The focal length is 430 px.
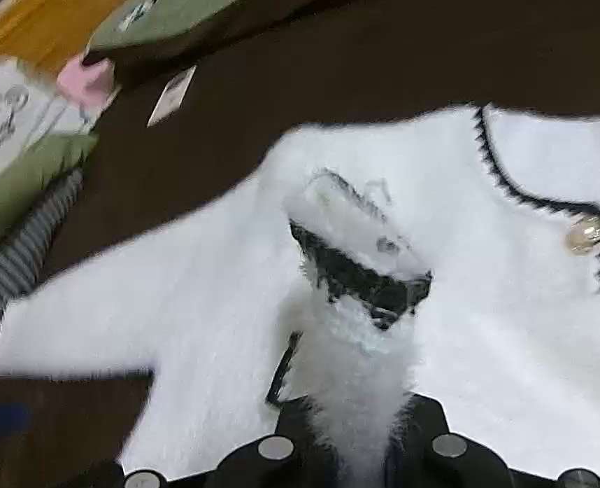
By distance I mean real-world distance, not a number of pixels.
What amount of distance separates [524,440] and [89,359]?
0.351 metres

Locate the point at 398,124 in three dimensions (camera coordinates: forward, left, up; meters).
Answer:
(0.323, -0.075, 0.093)

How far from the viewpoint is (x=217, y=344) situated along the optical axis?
27.7 centimetres

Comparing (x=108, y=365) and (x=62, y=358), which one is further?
(x=62, y=358)

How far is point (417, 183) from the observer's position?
10.89 inches

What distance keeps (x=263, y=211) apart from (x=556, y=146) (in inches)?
8.47

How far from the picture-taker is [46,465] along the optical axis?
299 millimetres

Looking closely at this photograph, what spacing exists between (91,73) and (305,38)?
0.774 m

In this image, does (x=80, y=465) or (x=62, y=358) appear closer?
(x=80, y=465)

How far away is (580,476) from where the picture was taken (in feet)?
0.200

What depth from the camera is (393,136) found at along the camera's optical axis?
0.310 m

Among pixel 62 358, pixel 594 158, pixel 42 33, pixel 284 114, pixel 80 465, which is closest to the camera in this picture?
pixel 594 158

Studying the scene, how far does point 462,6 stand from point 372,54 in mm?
133

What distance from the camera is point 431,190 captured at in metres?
0.267

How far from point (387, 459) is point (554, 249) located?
6.62 inches

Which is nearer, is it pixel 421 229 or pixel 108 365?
pixel 421 229

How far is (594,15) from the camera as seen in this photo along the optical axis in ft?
1.041

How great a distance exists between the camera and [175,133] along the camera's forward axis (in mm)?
605

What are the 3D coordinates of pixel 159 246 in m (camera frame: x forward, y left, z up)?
(0.395, 0.134, -0.002)

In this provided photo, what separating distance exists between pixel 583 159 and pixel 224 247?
265 millimetres

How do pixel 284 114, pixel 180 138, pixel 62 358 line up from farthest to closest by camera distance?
pixel 180 138 → pixel 284 114 → pixel 62 358

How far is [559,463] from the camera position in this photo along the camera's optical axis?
5.23 inches

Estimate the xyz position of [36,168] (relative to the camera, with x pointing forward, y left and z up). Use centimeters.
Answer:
(56.7, 40.7, 11.6)
